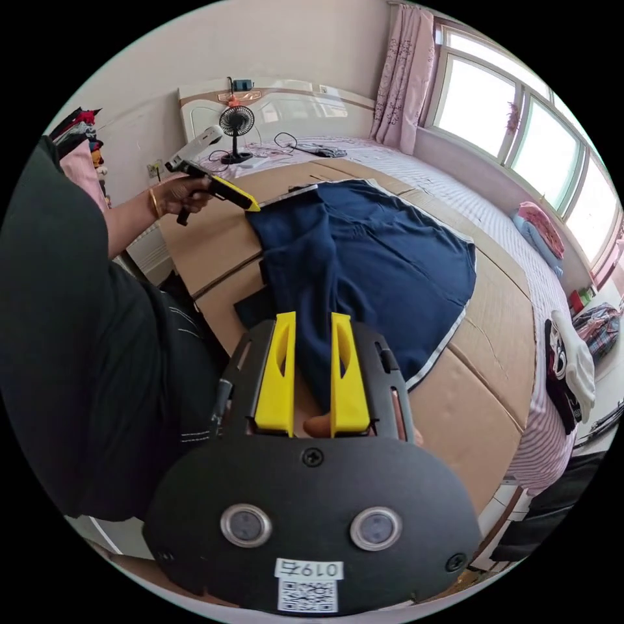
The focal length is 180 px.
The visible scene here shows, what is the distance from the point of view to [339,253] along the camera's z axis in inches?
13.56

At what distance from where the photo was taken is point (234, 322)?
26.6 cm

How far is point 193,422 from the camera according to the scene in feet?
0.66

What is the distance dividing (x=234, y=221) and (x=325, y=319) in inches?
13.97

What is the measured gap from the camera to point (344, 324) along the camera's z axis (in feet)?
0.35

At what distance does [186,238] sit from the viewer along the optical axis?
0.37 m

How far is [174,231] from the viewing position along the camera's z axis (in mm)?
388

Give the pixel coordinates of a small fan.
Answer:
(236, 125)

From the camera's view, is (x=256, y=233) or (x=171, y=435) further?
(x=256, y=233)

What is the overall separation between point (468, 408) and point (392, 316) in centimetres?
20.7

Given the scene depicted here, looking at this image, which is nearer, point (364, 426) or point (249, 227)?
point (364, 426)

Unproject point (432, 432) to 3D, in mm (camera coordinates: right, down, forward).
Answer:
(169, 164, 199)

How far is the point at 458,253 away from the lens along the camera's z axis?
0.40 metres

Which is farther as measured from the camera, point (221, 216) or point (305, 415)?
point (221, 216)

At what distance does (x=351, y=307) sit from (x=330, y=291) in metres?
0.04

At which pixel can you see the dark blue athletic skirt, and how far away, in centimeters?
(370, 261), 34.2 centimeters

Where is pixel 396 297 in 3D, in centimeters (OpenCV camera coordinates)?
(14.6, -3.7, 30.4)

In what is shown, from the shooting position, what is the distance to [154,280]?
774 millimetres

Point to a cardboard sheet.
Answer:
(493, 337)

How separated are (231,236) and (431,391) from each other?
1.603 ft
